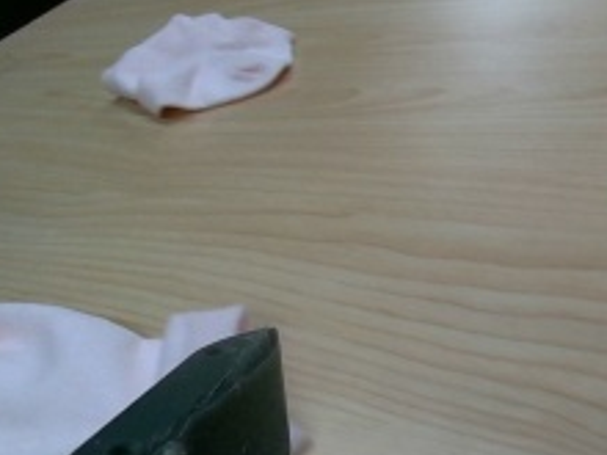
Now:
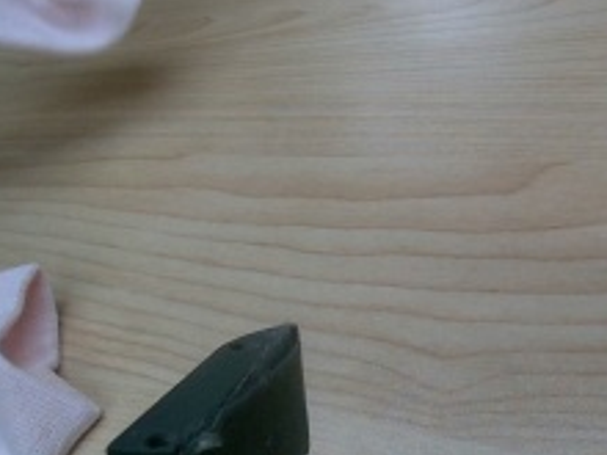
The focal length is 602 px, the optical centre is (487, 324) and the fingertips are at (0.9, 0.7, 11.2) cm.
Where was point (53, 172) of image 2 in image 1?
[231, 221]
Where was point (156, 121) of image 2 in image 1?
[320, 181]
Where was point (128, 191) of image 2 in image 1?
[302, 243]
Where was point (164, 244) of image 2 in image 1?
[342, 292]
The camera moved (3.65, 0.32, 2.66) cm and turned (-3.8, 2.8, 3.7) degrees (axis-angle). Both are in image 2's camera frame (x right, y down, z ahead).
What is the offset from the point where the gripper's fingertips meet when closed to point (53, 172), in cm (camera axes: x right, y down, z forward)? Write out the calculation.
Same point in image 1: (231, 221)
Lens distortion: small
With the camera's turn undone = (231, 221) rotated by (3.8, -2.8, -3.7) degrees = (184, 195)
Parallax in x = 184 - 53 = 131 px
Pixels from centre = 184 - 487 = -303 px
Depth = (focal length * move right - pixels from centre * move ahead) / parallax = (602 * 3.65 - (-303) * 2.66) / 131 = (2197.3 - (-805.98)) / 131 = 3003.28 / 131 = 22.9 cm
Right of the camera ≈ -16.7 cm
Down from the camera ≈ -5.9 cm
Offset = (right, down, depth) - fingertips = (-16.7, -5.9, 22.9) - (0.9, 0.7, 11.2) = (-17.6, -6.6, 11.7) cm
Between the fingers? no
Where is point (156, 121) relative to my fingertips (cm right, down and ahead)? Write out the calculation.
Same point in image 1: (320, 181)
Lens distortion: small
With the camera's turn undone = (320, 181) rotated by (3.8, -2.8, -3.7) degrees = (274, 148)
Parallax in x = 274 - 156 = 118 px
Pixels from centre = 274 - 487 = -213 px
Depth = (focal length * move right - pixels from centre * move ahead) / parallax = (602 * 3.65 - (-213) * 2.66) / 118 = (2197.3 - (-566.58)) / 118 = 2763.88 / 118 = 23.4 cm
Right of the camera = (x - centre x) * depth / focal length = (156 - 487) * 23.4 / 602 = -12.9 cm
Down from the camera = (y - centre y) * depth / focal length = (121 - 324) * 23.4 / 602 = -7.9 cm
Offset = (right, down, depth) - fingertips = (-12.9, -7.9, 23.4) - (0.9, 0.7, 11.2) = (-13.8, -8.6, 12.2) cm
Between the fingers? no
